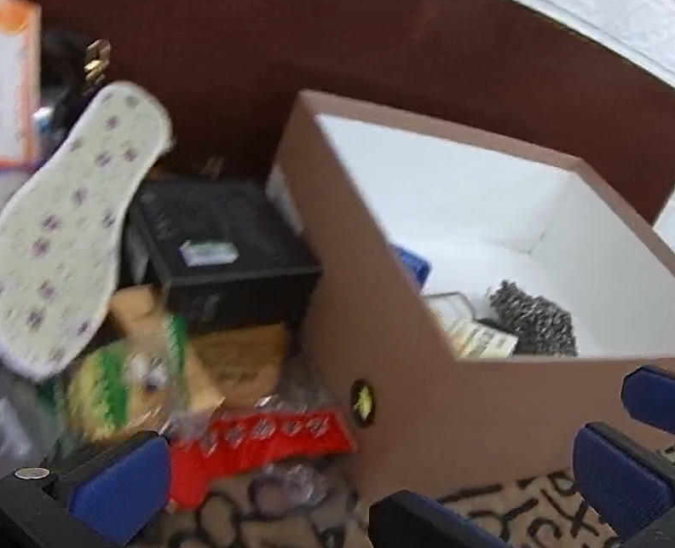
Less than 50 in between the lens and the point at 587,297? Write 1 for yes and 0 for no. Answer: 1
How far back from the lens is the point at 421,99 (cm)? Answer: 53.7 cm
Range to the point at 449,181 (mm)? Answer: 553 mm
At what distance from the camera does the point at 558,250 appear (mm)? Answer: 610 mm
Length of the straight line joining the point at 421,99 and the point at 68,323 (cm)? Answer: 36.0 cm
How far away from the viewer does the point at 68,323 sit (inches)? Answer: 11.9 in
